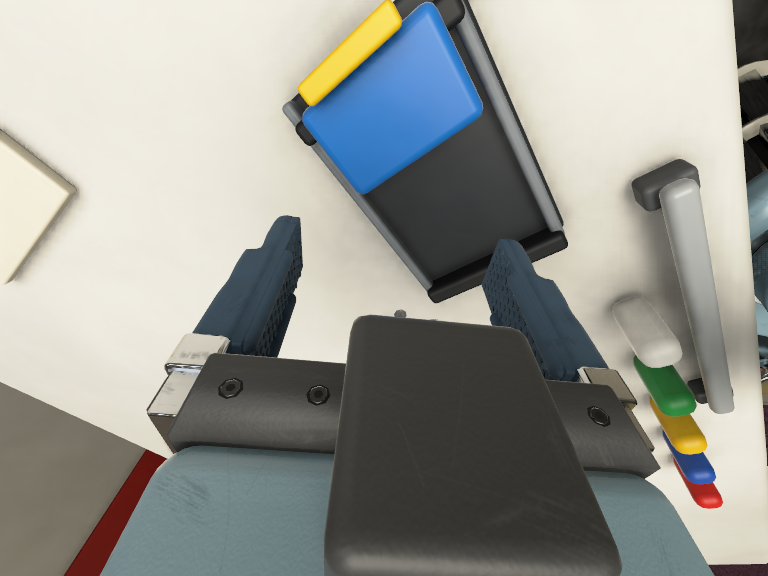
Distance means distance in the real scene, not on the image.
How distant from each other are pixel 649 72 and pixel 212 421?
0.870ft

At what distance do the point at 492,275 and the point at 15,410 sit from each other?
2.677m

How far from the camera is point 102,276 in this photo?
13.44 inches

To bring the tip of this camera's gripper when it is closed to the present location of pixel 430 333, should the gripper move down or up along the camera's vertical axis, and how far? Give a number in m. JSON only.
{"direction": "down", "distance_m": 0.025}

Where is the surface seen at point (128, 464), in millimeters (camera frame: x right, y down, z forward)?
(-1606, 1109, 2046)

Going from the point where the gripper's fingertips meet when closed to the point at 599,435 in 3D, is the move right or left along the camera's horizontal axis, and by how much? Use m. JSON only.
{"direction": "right", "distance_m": 0.038}

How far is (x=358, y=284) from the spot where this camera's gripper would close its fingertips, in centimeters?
15.6

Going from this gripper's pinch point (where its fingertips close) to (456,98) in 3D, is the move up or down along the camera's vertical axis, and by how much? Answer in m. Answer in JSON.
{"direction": "up", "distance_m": 0.083}

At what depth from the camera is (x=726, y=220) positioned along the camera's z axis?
9.21 inches

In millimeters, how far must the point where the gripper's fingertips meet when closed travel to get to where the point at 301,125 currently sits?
109

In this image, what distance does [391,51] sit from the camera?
16.2 cm

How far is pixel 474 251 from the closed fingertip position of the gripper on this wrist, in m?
0.126

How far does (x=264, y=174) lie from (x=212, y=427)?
0.748 ft

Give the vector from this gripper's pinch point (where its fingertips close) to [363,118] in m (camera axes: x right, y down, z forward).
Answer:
(-0.018, -0.078, 0.026)

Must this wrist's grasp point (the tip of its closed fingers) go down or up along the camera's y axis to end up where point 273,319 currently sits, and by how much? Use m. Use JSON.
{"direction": "down", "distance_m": 0.028}

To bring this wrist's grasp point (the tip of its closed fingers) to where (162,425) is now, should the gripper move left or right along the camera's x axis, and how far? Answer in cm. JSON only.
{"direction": "left", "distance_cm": 5.6}

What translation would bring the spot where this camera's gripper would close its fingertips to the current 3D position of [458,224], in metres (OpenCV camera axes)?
(0.051, -0.032, 0.092)

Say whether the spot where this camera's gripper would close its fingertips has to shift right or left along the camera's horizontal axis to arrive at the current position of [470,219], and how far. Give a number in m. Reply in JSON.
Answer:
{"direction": "right", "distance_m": 0.059}

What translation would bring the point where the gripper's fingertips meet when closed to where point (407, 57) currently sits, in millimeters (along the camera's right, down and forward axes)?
(5, -98, 6)

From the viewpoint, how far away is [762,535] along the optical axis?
58.8cm
